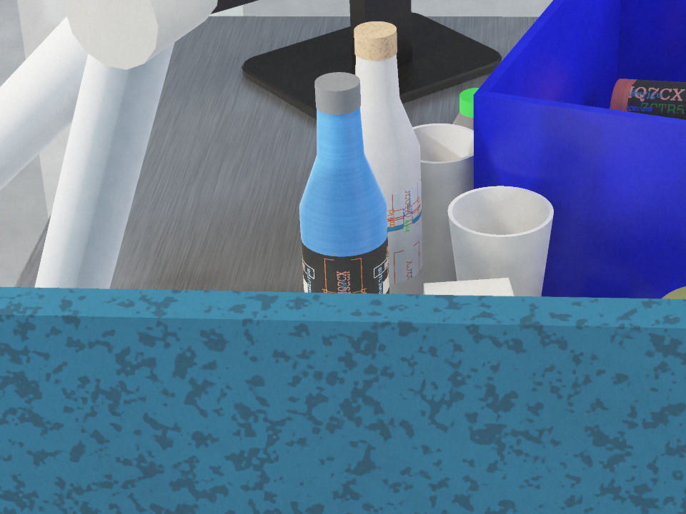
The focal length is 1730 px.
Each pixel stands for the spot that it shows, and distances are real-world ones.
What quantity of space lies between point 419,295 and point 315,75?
1053mm

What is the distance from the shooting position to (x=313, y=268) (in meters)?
1.189

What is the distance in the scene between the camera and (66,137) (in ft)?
8.456

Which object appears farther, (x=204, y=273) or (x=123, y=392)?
(x=204, y=273)

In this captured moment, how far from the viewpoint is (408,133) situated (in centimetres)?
124.3

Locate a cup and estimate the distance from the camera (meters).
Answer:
[501,250], 1.215 meters

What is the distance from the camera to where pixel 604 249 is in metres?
1.277

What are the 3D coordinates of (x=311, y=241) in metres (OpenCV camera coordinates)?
(-0.022, -0.010, 1.179)

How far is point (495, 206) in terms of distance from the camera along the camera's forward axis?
4.188 ft

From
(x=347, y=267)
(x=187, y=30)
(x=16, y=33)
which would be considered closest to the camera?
(x=187, y=30)

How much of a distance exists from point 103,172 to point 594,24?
697 millimetres

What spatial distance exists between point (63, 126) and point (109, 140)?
7.1 cm

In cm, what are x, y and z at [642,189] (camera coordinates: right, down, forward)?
(21.4, -4.8, 124.0)

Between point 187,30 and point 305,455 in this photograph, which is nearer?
point 305,455

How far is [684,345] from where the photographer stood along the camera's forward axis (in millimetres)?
630

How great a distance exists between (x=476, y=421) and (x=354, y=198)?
516 mm

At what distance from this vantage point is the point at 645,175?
123.4 centimetres

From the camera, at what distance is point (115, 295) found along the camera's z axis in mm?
661
